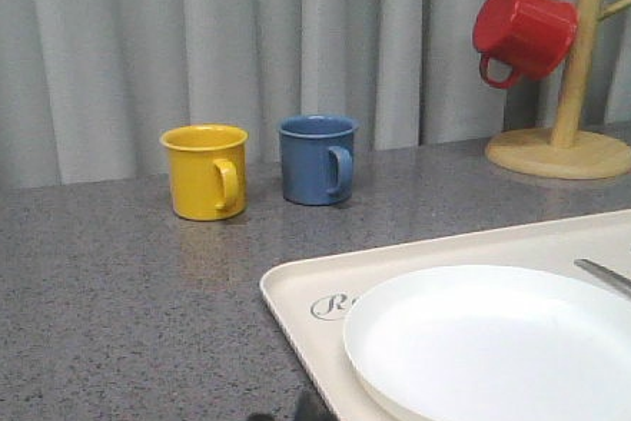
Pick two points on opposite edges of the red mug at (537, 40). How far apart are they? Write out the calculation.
True size ≈ 9.0 cm
Endpoints: (474, 40), (573, 40)
Apparent size = 573 − 474 = 99 px
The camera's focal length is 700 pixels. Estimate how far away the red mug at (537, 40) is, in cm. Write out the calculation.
Depth = focal length × true size / apparent size = 700 × 9.0 / 99 = 63.6 cm
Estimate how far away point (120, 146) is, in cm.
72.2
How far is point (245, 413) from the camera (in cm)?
37.8
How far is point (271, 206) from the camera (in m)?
0.656
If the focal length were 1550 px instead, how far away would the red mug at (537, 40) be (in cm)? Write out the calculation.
Depth = focal length × true size / apparent size = 1550 × 9.0 / 99 = 140.9 cm
